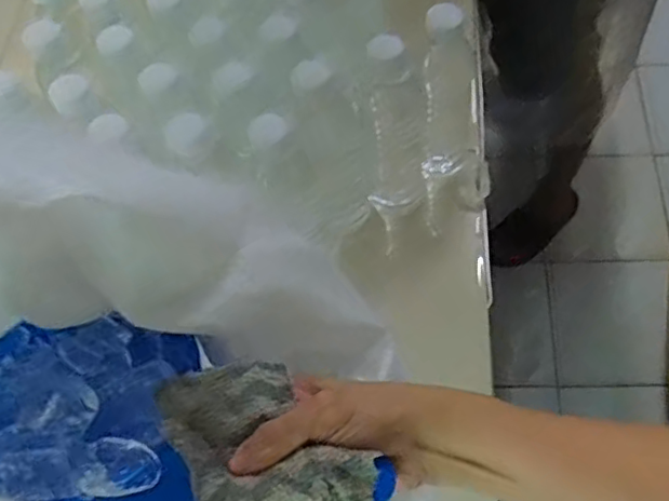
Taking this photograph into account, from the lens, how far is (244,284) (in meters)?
0.421

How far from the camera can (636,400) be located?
150.8 cm

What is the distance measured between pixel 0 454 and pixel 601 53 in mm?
1242

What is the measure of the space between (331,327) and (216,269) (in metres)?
0.096

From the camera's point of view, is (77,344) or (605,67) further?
(605,67)

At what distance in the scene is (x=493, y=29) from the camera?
1.217 metres

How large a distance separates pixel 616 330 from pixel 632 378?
125mm

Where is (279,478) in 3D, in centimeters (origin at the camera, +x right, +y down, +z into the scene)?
(-2.6, 11.1, 33.0)

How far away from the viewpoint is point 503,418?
34.8 centimetres

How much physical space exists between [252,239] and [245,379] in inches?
4.48

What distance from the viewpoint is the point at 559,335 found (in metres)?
1.667

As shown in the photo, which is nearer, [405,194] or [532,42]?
[405,194]

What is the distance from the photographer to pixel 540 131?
140.3 centimetres

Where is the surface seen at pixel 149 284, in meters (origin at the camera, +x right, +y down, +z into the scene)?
(-0.099, 0.019, 0.381)

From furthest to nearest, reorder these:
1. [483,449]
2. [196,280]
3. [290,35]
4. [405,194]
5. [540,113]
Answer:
1. [540,113]
2. [405,194]
3. [290,35]
4. [196,280]
5. [483,449]

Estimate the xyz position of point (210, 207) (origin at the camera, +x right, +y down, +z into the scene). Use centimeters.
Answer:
(-7.4, -2.5, 41.8)

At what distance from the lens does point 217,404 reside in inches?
13.93

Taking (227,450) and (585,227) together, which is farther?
(585,227)

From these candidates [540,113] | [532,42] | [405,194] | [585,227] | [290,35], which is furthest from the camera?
[585,227]

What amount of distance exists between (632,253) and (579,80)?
26.70 inches

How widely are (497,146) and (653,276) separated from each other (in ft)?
1.707

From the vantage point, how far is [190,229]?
15.58 inches

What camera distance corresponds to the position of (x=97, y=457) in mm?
376
